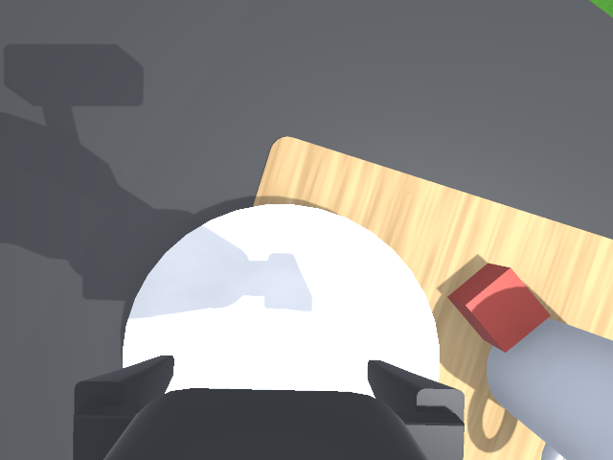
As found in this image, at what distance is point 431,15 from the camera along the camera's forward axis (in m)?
0.207

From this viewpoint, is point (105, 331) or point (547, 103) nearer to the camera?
point (105, 331)

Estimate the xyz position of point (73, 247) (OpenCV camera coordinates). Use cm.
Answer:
(-17.0, 1.3, 18.3)

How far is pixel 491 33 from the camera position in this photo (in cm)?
21.2

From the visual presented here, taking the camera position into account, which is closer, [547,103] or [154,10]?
[154,10]

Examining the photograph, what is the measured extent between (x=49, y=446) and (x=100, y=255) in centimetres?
14.7

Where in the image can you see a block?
(499, 306)

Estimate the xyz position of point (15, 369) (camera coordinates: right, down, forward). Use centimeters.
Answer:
(-21.4, 10.2, 18.1)

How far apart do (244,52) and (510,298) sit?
0.797ft

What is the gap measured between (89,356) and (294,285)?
0.522 feet

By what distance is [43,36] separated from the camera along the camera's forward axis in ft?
0.578

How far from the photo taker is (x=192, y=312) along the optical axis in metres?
0.186

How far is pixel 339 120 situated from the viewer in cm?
20.2

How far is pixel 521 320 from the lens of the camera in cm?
19.9

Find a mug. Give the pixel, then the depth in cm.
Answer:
[590, 395], 15.8 cm

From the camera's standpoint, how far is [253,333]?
195mm

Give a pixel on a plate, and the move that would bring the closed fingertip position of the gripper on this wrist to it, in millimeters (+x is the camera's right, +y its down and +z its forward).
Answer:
[282, 306], offset (0, -16, 56)

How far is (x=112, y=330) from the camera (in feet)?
0.617

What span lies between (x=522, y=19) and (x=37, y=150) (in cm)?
35.3
